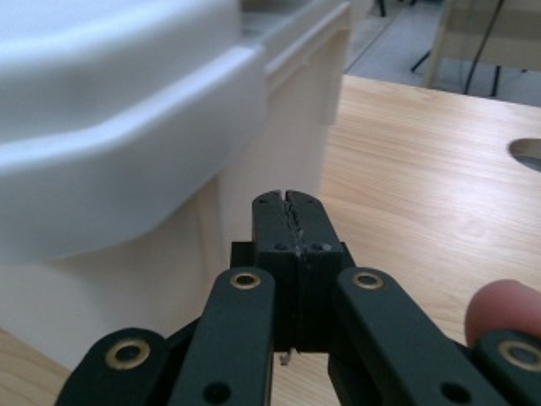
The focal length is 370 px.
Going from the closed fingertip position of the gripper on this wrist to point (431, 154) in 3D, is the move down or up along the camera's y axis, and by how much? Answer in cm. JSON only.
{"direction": "up", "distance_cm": 4.3}

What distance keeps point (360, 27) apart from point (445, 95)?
2376mm

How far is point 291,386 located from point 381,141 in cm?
20.4

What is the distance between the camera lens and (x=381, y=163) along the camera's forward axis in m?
0.27

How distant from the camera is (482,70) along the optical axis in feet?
6.26

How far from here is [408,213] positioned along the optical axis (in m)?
0.23

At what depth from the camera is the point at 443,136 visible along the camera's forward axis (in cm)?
29.9

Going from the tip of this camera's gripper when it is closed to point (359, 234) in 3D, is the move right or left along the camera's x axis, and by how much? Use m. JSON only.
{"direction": "right", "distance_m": 0.048}

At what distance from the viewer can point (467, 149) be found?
28.5 centimetres

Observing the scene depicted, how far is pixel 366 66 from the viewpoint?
1958 mm

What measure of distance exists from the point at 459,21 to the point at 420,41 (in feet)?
3.93

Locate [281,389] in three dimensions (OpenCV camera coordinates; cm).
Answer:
(0.4, 7.7, 15.1)

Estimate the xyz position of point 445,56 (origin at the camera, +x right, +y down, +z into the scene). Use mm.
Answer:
(584, -489, 1247)

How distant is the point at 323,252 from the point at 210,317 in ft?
0.09

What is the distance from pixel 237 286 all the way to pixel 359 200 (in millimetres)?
183

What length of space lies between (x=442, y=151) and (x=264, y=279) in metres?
0.26

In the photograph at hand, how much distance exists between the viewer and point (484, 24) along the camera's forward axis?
1.14 m

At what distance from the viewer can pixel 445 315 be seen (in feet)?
0.58

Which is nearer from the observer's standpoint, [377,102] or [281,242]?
[281,242]

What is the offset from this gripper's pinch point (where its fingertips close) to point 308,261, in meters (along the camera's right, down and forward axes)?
(0.004, 0.006, -0.036)

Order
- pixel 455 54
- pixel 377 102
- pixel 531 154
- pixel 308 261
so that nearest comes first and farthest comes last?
pixel 308 261 < pixel 531 154 < pixel 377 102 < pixel 455 54

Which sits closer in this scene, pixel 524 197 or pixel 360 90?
pixel 524 197

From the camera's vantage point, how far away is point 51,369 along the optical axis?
6.13 inches

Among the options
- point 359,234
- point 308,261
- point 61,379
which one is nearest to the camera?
point 308,261

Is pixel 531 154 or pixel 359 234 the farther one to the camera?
pixel 531 154

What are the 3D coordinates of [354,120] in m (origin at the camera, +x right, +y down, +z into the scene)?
(0.071, -0.070, 0.318)

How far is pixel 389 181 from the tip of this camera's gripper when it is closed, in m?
0.16
